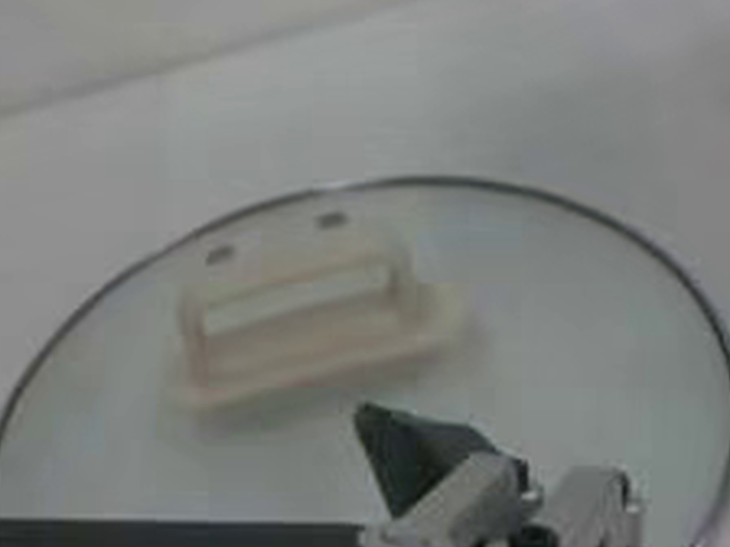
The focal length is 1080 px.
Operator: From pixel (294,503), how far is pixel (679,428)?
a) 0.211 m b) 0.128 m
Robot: b
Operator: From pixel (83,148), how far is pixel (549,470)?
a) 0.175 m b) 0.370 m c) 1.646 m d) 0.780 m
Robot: b
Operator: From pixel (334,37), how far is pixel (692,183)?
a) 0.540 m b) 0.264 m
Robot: b
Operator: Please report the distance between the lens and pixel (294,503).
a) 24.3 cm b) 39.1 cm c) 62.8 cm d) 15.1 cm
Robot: b
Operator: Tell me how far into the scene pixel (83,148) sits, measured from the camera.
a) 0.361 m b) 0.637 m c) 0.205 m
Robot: b
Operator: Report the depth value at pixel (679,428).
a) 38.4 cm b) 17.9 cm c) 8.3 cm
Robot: a
